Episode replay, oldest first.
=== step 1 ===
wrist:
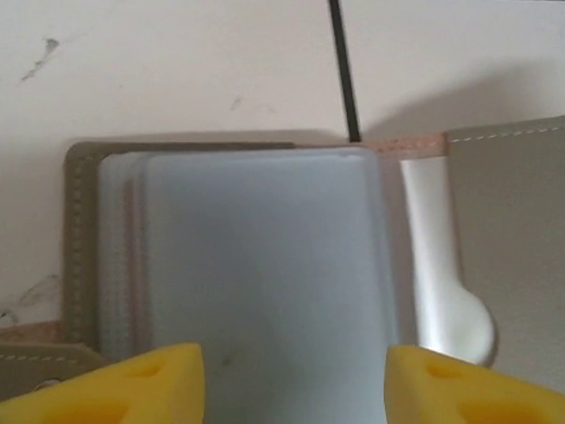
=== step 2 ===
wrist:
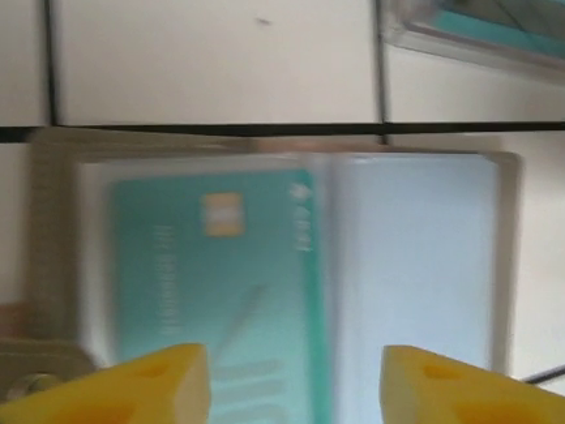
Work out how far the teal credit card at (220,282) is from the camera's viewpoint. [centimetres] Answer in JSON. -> {"value_cm": 13.7}
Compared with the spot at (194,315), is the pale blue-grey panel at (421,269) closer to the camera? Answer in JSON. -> {"value": false}
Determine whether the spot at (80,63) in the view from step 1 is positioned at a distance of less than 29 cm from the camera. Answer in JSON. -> {"value": true}
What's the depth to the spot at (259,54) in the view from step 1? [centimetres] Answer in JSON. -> {"value_cm": 14.3}
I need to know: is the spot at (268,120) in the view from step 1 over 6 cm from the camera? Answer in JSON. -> {"value": true}
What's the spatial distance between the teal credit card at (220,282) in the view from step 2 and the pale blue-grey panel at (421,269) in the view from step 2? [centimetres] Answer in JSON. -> {"value_cm": 6.8}
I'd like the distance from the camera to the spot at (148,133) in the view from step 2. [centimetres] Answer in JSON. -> {"value_cm": 13.5}
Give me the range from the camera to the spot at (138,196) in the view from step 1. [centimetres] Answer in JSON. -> {"value_cm": 12.1}
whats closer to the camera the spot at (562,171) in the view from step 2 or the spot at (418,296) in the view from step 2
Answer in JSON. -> {"value": "spot at (418,296) in the view from step 2"}
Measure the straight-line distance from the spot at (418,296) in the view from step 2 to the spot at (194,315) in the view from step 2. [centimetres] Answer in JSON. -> {"value_cm": 7.3}
